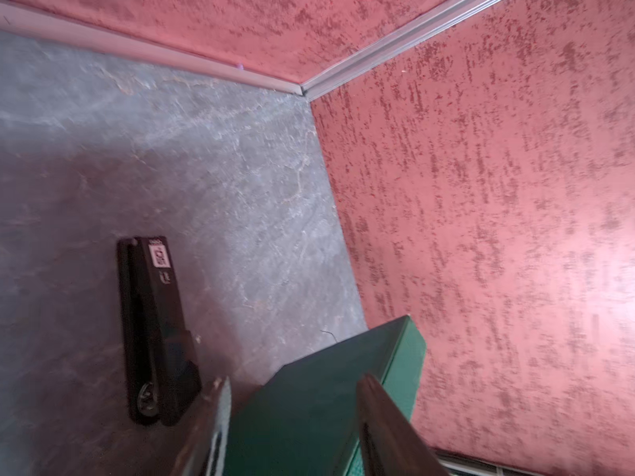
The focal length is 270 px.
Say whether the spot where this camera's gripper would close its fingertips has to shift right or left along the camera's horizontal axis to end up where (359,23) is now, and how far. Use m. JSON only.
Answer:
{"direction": "right", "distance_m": 0.076}

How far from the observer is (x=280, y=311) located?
0.412m

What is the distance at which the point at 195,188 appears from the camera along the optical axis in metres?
0.303

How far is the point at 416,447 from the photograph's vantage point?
0.066 m

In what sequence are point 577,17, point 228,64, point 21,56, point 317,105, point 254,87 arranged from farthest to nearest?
point 317,105, point 577,17, point 254,87, point 228,64, point 21,56

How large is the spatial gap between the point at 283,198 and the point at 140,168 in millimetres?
245

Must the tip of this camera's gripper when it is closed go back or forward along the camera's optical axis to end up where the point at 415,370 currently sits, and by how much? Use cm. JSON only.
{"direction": "forward", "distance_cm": 11.1}

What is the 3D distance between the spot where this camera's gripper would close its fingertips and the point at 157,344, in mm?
161

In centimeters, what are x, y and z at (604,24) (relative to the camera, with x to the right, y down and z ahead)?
(44.5, -31.4, 46.2)

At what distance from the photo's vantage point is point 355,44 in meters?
0.529

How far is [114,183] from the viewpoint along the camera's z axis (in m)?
0.227

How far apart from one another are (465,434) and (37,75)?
106.2 centimetres

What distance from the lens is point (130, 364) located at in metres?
0.214

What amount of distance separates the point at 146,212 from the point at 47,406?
15.6 centimetres

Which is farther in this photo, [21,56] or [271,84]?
[271,84]

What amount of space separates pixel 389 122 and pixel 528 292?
45.1 cm

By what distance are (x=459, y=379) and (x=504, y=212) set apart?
423 mm

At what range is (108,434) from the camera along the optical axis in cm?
19.7

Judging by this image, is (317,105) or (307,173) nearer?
(307,173)

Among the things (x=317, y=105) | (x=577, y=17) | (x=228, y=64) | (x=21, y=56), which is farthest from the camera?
(x=317, y=105)

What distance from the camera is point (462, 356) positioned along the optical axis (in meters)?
0.715

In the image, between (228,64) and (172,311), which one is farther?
(228,64)

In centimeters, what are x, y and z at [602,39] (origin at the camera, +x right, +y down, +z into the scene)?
(44.8, -29.5, 46.8)

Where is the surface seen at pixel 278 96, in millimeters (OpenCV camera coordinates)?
(-77, -250, 500)

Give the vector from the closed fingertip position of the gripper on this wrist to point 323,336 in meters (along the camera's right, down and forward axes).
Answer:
(0.017, 0.126, 0.418)

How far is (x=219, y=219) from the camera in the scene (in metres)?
0.330

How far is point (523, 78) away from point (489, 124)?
3.14 inches
